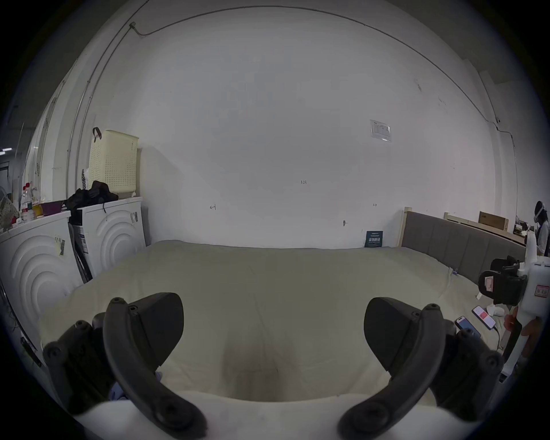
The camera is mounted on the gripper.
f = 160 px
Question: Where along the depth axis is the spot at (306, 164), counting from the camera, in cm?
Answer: 108.7 centimeters

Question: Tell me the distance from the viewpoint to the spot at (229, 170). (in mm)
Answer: 1078 millimeters

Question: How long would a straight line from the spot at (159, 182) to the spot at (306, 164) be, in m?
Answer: 1.159 meters

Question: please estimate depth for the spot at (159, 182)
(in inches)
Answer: 42.2 inches

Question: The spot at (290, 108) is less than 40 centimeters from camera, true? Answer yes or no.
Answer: No

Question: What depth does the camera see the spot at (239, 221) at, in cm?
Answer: 114.7 centimeters

